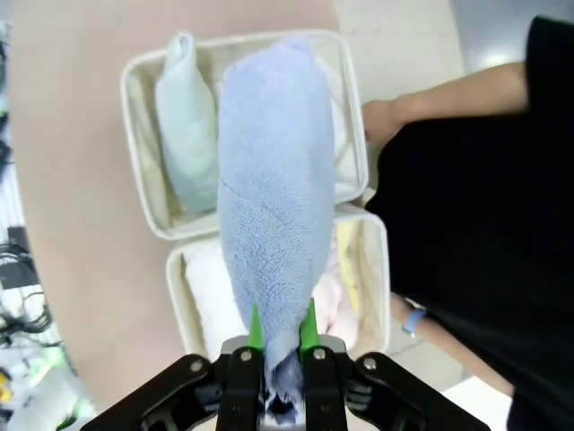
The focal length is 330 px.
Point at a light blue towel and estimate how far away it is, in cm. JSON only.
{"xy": [275, 201], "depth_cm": 14.4}
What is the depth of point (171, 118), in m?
0.327
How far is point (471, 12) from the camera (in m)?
1.397
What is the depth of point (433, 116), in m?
0.464
